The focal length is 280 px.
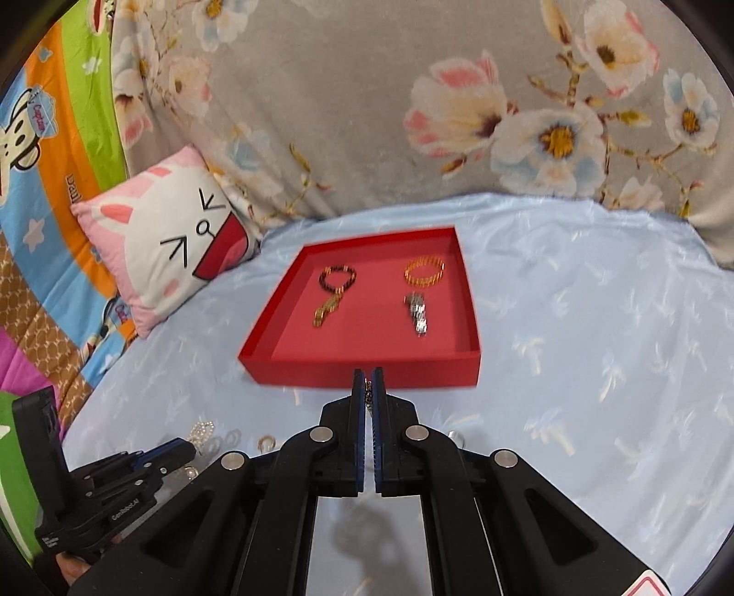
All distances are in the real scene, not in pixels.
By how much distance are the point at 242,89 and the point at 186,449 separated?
577 millimetres

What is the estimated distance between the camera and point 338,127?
42.9cm

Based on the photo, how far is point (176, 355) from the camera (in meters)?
0.38

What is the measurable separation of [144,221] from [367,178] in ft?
1.52

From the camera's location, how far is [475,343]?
0.783 feet

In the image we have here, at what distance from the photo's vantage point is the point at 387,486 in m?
0.07

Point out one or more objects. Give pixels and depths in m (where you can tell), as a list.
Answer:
- red tray [367, 374]
- grey floral cloth [367, 115]: 0.400 m

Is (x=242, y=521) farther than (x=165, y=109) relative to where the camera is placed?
No

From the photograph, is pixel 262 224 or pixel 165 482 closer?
pixel 165 482

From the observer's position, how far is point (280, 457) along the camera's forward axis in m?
0.07

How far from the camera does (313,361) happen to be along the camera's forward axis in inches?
9.90

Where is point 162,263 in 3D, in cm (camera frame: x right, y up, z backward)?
(-41.2, 9.1, -45.3)

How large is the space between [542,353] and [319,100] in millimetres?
505

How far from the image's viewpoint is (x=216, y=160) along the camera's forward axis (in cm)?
54.7

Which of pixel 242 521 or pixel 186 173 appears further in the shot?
pixel 186 173

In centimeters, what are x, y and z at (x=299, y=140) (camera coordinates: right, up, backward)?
(-13.2, 31.9, -46.0)

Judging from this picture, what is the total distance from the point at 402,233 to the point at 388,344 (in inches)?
7.18

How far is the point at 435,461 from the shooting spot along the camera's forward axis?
0.224 ft
